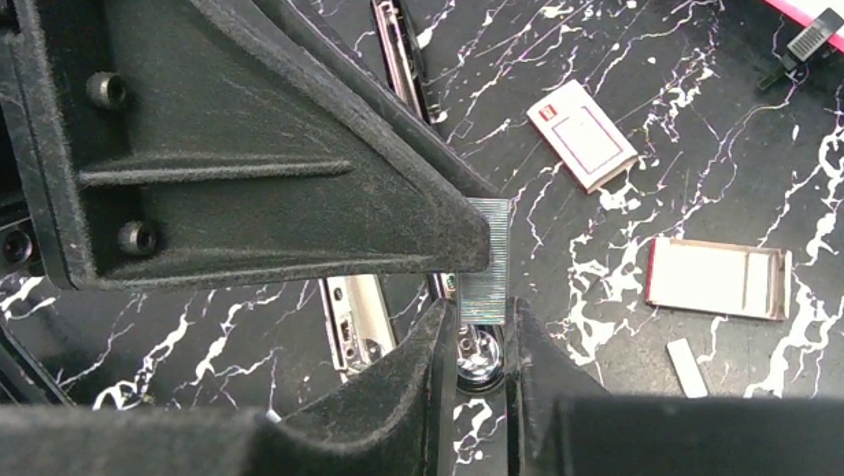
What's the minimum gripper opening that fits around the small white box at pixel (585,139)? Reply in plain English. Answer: The small white box at pixel (585,139) is approximately 1.5 in in width.
